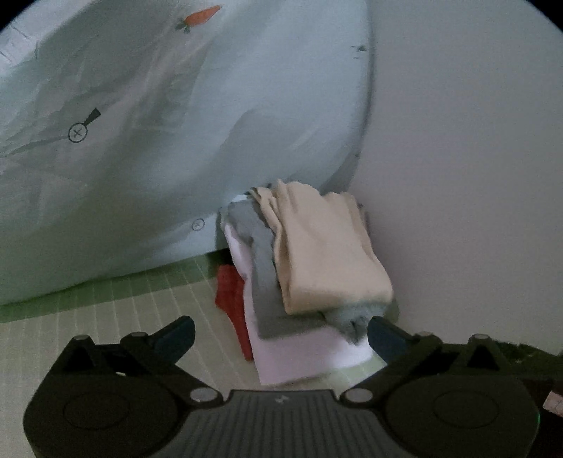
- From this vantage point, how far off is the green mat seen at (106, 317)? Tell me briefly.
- It's 33.9 cm away.
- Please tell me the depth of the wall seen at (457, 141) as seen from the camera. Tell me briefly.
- I'd say 31.9 cm.
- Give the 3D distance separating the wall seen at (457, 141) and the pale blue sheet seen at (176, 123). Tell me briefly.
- 42.5 cm
